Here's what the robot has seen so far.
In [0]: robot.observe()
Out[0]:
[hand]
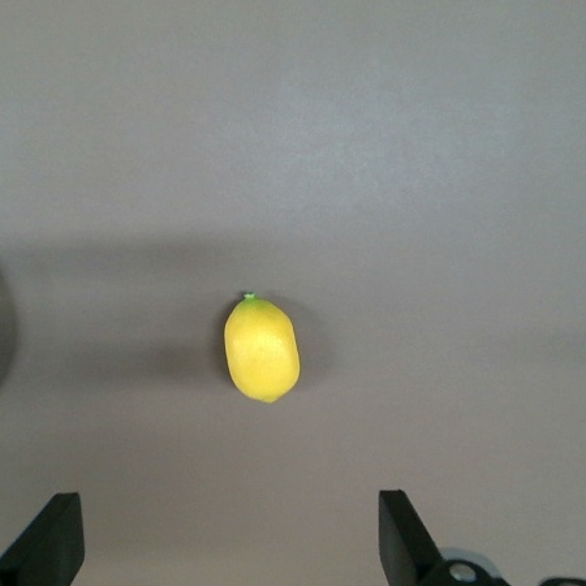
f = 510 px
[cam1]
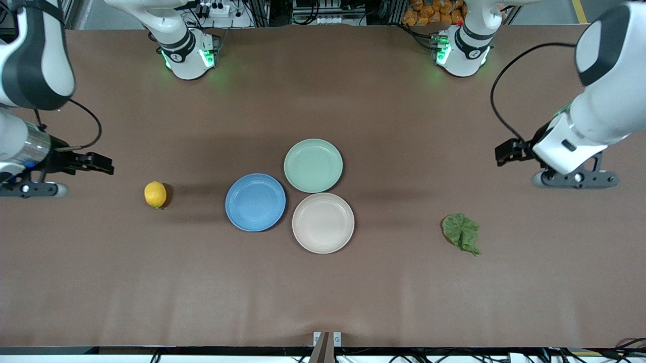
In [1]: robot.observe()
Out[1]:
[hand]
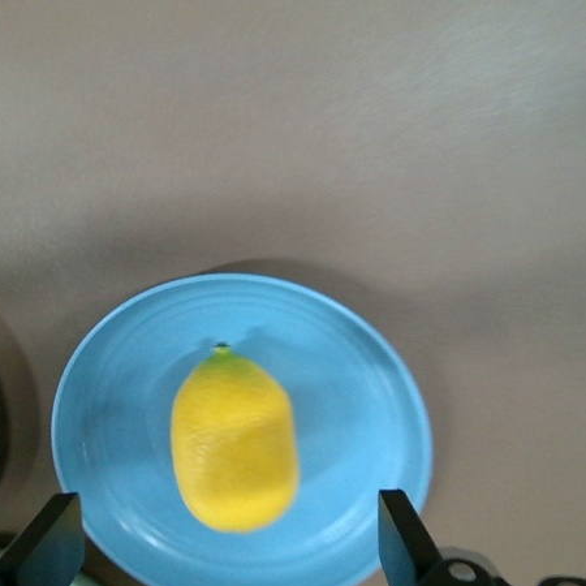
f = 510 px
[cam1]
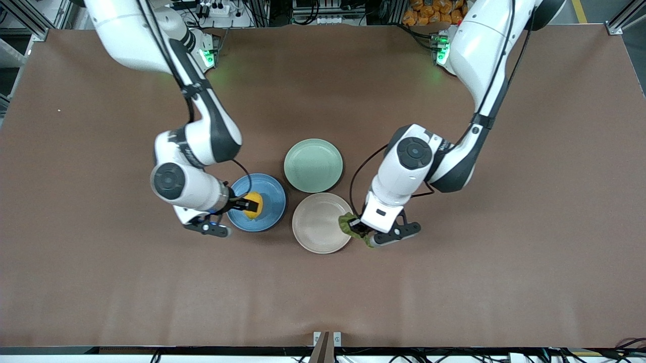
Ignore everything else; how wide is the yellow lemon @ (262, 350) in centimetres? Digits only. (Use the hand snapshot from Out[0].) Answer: 6.0
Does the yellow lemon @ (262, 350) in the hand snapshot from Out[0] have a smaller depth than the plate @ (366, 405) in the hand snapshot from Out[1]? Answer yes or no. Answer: no
